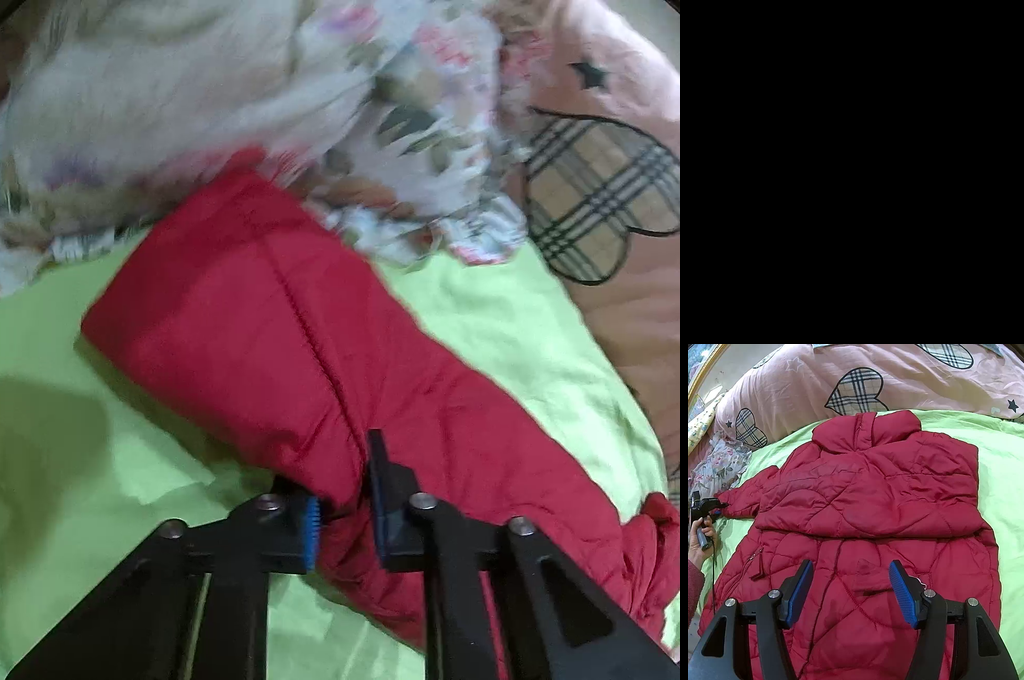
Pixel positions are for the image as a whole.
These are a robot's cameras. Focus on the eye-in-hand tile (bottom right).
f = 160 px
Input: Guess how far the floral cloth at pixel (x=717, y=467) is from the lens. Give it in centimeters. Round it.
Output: Seen from the camera, the floral cloth at pixel (x=717, y=467) lies at a depth of 49 centimeters.
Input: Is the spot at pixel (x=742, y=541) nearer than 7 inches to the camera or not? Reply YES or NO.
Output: NO.
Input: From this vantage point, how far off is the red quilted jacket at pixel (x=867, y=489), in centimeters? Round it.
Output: Relative to the camera, the red quilted jacket at pixel (x=867, y=489) sits at a depth of 23 centimeters.
